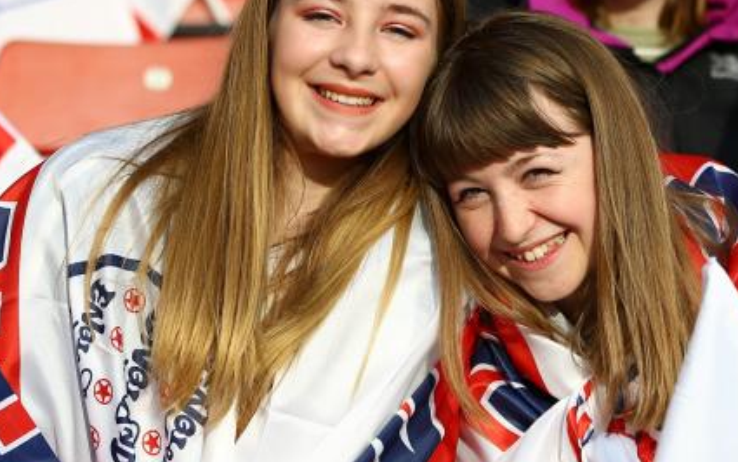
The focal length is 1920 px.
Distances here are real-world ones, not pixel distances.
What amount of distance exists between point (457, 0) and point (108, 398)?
0.86 metres

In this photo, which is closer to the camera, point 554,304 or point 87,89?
point 554,304

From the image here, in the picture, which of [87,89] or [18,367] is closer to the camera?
[18,367]

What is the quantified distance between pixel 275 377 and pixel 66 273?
350 millimetres

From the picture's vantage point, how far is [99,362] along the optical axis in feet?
9.45

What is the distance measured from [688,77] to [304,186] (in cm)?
108

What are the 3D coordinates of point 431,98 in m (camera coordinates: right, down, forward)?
(0.10, -0.20, 2.97)

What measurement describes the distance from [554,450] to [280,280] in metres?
0.51

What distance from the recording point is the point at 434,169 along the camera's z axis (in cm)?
300

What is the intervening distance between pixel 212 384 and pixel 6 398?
0.30m

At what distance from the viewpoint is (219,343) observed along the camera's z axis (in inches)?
112

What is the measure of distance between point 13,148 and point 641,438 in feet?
4.81

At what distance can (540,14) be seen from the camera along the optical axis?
3.04 meters

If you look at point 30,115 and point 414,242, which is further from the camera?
point 30,115

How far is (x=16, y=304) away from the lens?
2.88 metres

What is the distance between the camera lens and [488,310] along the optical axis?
2961 millimetres

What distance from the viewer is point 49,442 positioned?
2.84 metres

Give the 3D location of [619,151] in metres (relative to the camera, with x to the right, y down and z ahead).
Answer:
(0.37, -0.12, 2.86)

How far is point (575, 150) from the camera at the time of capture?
2885 mm

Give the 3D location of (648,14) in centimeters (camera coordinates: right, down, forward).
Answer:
(58, -45, 398)

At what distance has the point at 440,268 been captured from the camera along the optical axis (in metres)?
2.97
